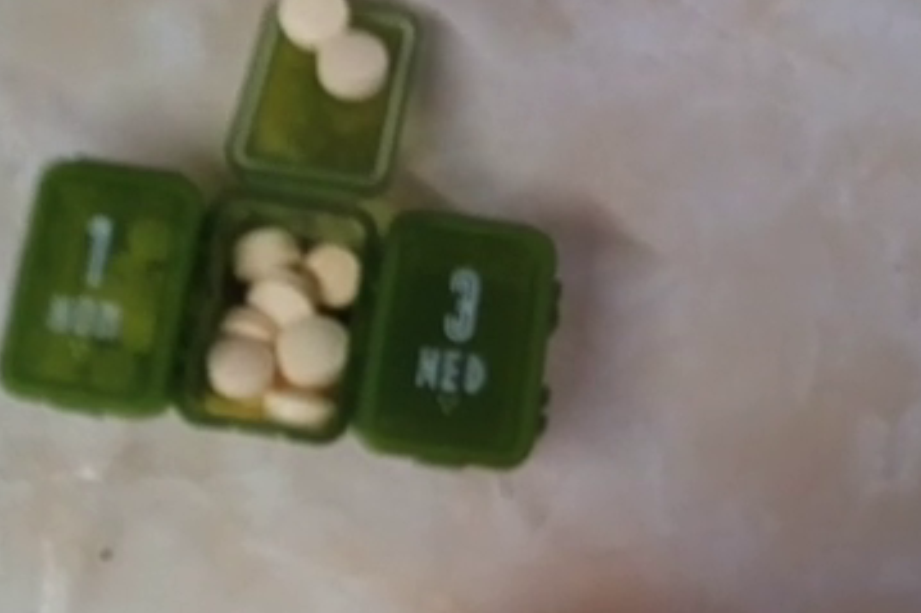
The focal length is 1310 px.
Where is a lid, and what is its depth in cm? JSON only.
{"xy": [465, 309], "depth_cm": 20.9}
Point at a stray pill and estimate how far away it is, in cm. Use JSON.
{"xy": [311, 6], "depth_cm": 23.2}
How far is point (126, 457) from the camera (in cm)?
22.0
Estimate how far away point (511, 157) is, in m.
0.24
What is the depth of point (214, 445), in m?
0.22
